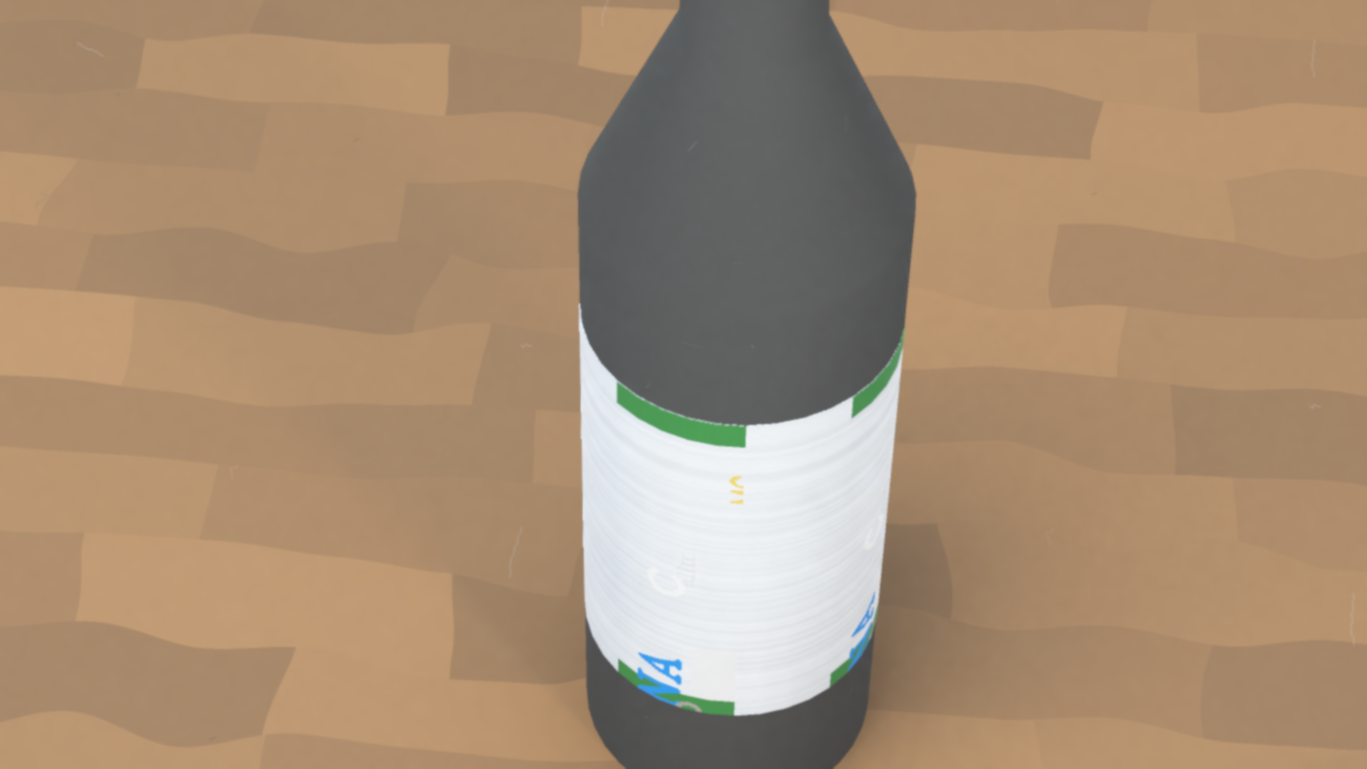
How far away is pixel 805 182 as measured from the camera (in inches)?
25.47

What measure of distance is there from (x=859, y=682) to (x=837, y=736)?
0.016 m

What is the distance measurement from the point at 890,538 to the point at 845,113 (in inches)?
9.12

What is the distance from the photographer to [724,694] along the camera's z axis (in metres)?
0.759

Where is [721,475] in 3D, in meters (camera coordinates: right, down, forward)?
(0.009, 0.021, 0.697)

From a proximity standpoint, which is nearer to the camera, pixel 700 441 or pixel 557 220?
pixel 700 441

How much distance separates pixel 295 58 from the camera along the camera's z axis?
0.989 metres

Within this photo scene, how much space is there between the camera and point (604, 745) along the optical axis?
80.7 centimetres

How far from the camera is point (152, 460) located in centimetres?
87.2

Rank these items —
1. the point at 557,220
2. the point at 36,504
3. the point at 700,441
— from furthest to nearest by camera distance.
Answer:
the point at 557,220 > the point at 36,504 > the point at 700,441

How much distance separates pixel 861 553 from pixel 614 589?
62 mm

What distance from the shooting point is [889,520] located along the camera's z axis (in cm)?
86.1

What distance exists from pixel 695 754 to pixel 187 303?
23.5cm

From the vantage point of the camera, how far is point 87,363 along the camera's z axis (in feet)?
2.943

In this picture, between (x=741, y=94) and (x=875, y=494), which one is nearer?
(x=741, y=94)

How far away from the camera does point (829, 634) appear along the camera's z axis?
754 millimetres

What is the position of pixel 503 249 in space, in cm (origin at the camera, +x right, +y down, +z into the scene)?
(-5.5, -4.1, 93.1)

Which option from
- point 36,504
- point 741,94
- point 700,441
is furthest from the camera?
point 36,504

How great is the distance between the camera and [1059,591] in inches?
33.23

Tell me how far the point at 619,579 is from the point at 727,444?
71mm

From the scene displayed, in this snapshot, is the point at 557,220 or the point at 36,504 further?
the point at 557,220

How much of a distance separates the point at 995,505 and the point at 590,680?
13.7 cm

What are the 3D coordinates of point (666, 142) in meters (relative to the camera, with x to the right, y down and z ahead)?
(-0.004, -0.052, 0.649)
